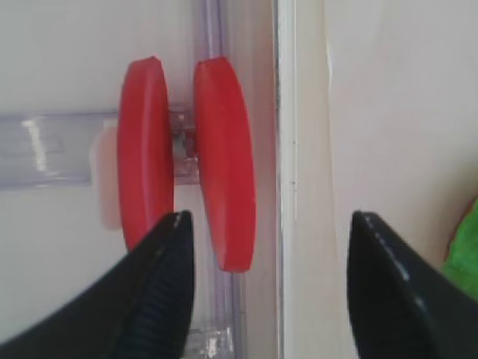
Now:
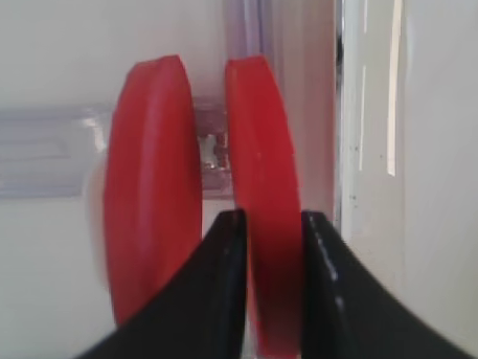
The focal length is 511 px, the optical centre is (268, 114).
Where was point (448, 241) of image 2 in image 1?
hidden
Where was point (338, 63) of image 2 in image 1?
[278, 76]
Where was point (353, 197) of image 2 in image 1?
[292, 182]
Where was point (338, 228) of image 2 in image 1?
[281, 209]
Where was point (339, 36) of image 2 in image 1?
[277, 58]
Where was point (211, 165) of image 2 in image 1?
[182, 156]
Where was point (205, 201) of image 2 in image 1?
[176, 186]
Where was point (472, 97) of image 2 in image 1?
[376, 102]
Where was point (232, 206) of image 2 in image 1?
[197, 191]
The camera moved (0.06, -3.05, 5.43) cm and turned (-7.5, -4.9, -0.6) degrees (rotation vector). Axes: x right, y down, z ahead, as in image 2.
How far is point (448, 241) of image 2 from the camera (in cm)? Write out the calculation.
Same point in image 1: hidden, so can't triangulate
Depth ~ 20.0 cm
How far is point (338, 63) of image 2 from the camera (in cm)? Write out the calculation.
Same point in image 1: (278, 76)
Lens distortion: small
With the camera's turn undone = (278, 76) rotated by (7.5, 4.9, 0.6) degrees = (323, 8)
Disparity in y = 8 - 63 = -55 px
Pixels from centre = 8 - 114 = -106 px
Depth = (focal length * move down - pixels from centre * move ahead) / disparity = (511 * (-3.05) - (-106) * 5.43) / (-55) = (-1558.55 - (-575.58)) / (-55) = -982.97 / (-55) = 17.9 cm
